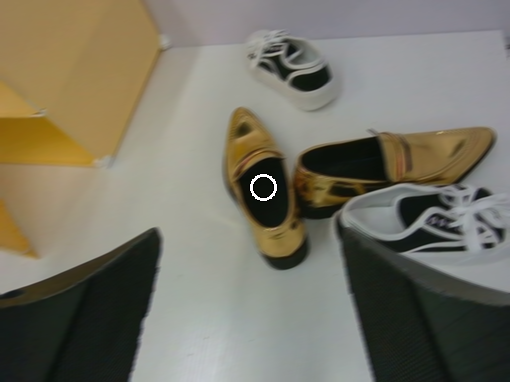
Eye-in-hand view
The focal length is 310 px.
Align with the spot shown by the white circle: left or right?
right
